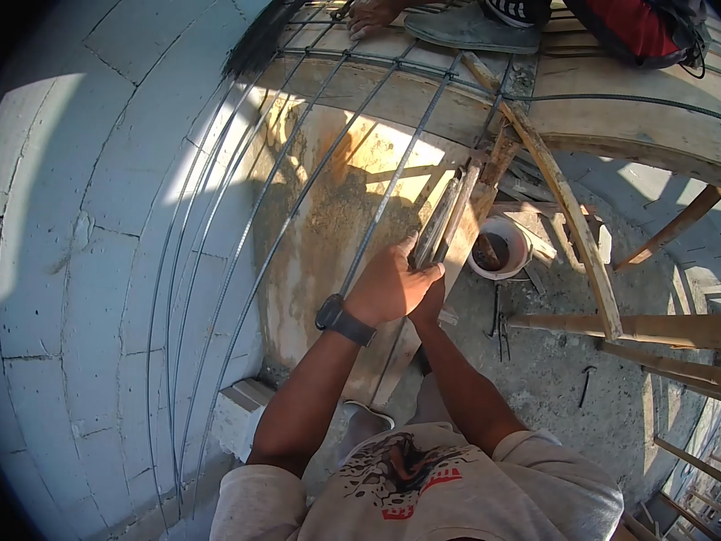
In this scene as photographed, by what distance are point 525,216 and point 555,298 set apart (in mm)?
477

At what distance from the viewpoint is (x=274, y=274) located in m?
1.07

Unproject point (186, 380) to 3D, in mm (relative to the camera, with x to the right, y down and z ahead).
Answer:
(-673, 408, 839)

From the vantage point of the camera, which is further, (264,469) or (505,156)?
(505,156)

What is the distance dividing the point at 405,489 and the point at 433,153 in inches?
26.20

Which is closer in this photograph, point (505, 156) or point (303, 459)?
point (303, 459)

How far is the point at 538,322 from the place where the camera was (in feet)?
3.00

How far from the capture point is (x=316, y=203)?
0.81m

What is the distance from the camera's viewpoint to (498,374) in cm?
122.7

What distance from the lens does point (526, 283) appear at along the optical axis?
126.6cm

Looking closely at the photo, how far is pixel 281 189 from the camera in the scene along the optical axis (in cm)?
83.5

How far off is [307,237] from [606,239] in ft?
4.71

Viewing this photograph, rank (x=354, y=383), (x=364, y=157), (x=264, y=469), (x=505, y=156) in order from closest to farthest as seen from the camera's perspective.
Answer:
(x=264, y=469), (x=505, y=156), (x=364, y=157), (x=354, y=383)

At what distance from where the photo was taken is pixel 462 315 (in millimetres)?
1288

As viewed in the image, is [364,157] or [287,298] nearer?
[364,157]

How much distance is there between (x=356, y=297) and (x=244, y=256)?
811 millimetres

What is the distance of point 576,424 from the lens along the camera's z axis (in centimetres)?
109.2

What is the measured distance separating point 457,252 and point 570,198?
0.39 metres

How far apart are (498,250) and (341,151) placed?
0.94 meters

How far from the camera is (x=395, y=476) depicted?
291 millimetres

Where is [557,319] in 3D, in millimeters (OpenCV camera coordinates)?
(661, 165, 751)

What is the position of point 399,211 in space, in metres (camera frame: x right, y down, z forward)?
(0.100, -0.155, 0.714)

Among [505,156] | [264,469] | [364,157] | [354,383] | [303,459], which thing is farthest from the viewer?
[354,383]
